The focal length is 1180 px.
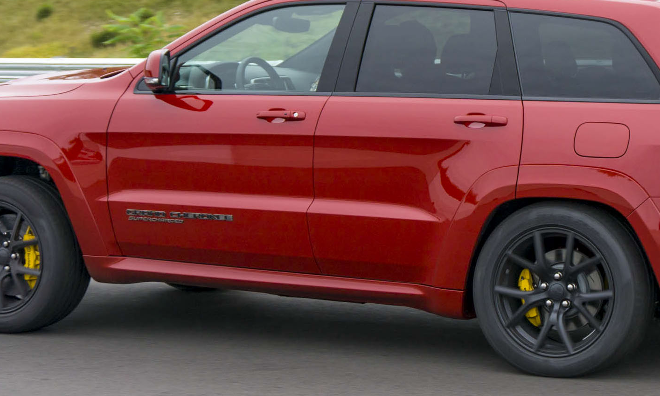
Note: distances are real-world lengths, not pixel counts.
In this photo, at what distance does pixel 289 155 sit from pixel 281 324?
1270 millimetres

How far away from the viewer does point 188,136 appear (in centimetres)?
580

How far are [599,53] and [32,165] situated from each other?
315 cm

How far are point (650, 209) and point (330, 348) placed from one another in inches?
71.9

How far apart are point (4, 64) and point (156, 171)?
1021cm

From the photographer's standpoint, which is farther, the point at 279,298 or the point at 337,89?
the point at 279,298

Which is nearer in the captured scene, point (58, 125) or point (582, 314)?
point (582, 314)

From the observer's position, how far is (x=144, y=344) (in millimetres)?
6055

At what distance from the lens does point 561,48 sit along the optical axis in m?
5.17

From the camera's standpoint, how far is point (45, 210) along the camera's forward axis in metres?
6.15

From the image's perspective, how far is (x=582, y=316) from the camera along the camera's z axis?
202 inches

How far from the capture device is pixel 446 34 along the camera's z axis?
546 centimetres

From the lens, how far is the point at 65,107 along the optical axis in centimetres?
610

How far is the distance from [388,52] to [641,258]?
59.6 inches

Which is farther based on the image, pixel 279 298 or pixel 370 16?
pixel 279 298

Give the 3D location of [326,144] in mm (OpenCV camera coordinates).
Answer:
(-15, -249, 5457)

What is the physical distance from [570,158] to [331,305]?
229 cm

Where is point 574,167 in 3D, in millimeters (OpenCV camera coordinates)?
(1052, -132, 5004)

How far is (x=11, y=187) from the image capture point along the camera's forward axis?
6.21m

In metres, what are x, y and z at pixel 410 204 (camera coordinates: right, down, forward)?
(0.36, 0.03, 5.34)

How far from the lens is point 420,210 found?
5.33m
